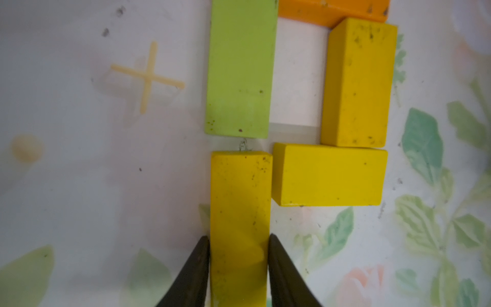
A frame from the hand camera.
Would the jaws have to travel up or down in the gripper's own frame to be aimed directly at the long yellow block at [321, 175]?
Up.
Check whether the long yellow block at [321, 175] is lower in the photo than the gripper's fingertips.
No.
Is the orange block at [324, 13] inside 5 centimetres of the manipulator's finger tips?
No.
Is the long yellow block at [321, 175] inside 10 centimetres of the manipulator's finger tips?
Yes.
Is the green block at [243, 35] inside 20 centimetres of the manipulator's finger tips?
Yes.
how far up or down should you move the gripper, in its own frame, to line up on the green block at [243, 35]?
9.5 centimetres up.
